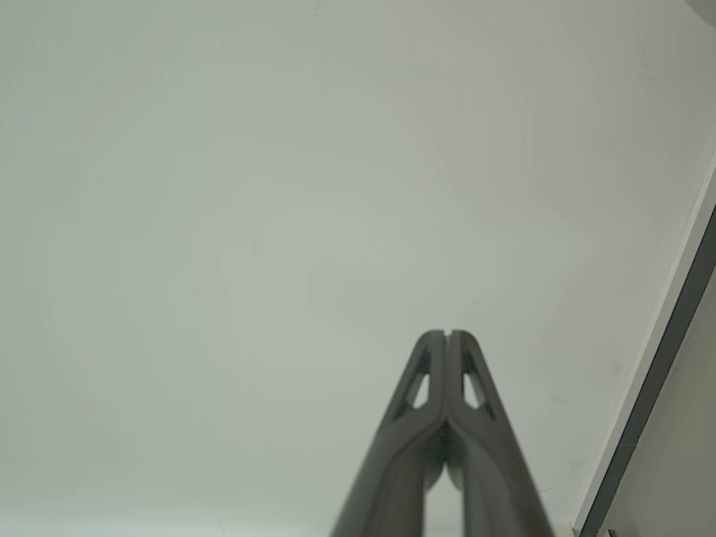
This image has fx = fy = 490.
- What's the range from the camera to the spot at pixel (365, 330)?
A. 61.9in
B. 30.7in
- B
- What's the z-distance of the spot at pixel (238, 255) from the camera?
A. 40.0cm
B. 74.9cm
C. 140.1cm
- B
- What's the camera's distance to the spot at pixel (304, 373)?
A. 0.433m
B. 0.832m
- B
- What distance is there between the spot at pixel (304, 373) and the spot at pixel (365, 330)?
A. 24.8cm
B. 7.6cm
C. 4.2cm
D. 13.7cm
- D
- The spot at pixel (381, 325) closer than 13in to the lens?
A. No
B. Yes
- A
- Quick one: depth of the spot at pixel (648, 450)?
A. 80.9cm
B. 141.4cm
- A
